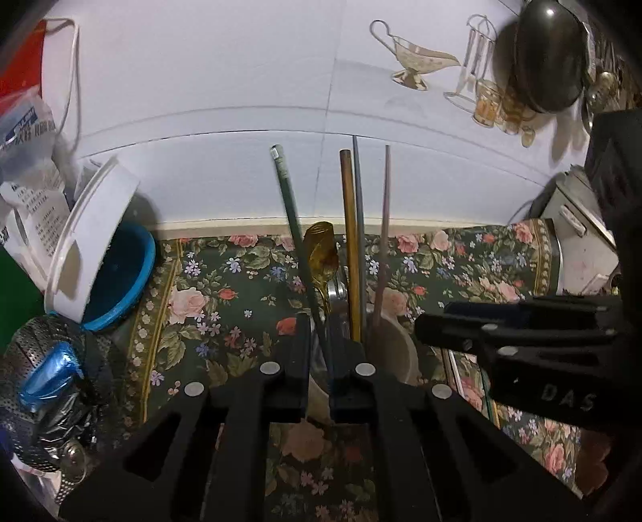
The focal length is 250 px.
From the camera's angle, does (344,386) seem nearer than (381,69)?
Yes

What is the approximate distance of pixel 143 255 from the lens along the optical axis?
0.840ft

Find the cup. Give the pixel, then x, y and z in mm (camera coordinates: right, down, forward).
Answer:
[395,349], at (59, 72, 181)

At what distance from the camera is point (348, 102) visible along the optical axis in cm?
25.0

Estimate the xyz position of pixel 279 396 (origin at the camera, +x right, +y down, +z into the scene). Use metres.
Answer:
(-0.014, 0.044, 0.070)

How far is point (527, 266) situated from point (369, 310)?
0.409m

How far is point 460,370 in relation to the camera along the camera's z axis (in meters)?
0.251

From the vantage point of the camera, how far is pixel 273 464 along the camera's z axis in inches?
6.41

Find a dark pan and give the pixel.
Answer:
(549, 60)

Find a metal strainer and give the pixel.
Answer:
(48, 386)

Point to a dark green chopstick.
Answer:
(295, 237)

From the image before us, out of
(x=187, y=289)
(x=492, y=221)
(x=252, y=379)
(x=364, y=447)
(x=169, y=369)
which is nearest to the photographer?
(x=252, y=379)

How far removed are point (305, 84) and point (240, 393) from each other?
287mm

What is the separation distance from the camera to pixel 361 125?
0.901 ft

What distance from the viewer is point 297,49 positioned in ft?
0.637

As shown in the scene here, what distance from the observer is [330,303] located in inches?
7.04

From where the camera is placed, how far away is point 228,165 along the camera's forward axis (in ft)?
0.918

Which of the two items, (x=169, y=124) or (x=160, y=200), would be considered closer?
(x=169, y=124)

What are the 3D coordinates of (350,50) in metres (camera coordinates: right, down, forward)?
(0.032, -0.233, 0.202)

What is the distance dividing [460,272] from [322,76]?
371mm
